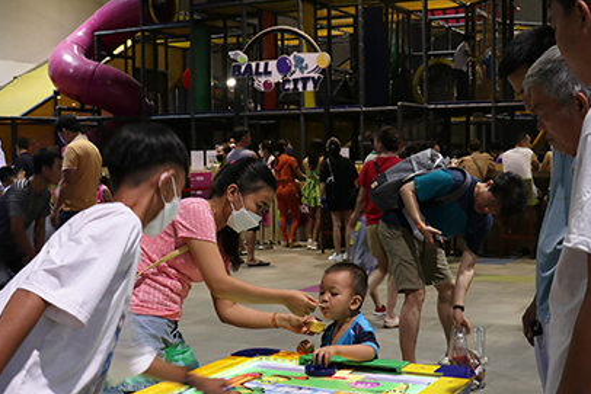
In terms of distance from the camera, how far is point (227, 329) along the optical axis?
19.9 ft

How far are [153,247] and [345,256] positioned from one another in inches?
283

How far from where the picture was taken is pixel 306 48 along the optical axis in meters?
11.4

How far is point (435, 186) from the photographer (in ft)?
13.5

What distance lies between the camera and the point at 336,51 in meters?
20.8

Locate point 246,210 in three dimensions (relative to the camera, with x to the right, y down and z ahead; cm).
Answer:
(-18, 5, 278)

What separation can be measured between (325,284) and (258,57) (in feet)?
33.2

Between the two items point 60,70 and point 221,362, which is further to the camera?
point 60,70

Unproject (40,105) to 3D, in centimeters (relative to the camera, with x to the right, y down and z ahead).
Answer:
(-557, -199, 1709)

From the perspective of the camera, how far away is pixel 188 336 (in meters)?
5.79

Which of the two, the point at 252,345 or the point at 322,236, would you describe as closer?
the point at 252,345

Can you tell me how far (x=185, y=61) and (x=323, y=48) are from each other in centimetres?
475

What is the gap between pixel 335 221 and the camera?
31.7 feet

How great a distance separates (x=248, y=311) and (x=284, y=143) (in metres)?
9.23

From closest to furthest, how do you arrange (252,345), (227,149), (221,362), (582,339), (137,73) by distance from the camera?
(582,339), (221,362), (252,345), (227,149), (137,73)

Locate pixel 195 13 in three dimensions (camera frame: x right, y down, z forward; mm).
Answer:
(-1752, -3236, 13723)

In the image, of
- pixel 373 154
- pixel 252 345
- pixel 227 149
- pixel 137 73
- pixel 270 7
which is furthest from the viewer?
pixel 137 73

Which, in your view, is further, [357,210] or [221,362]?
[357,210]

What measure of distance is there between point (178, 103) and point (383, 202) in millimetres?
13030

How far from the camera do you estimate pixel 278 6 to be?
12.6m

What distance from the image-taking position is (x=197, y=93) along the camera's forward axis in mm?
13573

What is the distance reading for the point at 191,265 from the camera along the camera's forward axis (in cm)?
270

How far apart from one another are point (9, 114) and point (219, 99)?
475 cm
